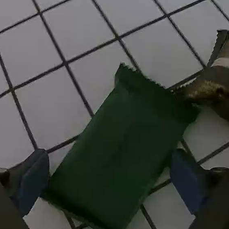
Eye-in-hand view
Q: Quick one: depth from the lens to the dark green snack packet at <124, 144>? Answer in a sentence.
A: The distance between the lens and the dark green snack packet at <124, 144> is 16.1 cm.
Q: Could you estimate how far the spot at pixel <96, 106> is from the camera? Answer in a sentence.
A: The spot at pixel <96, 106> lies at roughly 17.8 cm from the camera.
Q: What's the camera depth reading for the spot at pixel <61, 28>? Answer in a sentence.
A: The distance between the lens and the spot at pixel <61, 28> is 19.7 cm.
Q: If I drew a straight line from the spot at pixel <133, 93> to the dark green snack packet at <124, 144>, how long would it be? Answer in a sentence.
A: distance from the spot at pixel <133, 93> to the dark green snack packet at <124, 144> is roughly 2.9 cm
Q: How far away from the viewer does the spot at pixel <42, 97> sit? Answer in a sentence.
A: The z-distance from the camera to the spot at pixel <42, 97> is 18.1 cm.
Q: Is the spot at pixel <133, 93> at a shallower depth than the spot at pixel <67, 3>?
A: Yes.
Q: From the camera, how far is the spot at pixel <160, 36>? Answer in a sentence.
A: The distance between the lens and the spot at pixel <160, 36> is 19.2 cm.
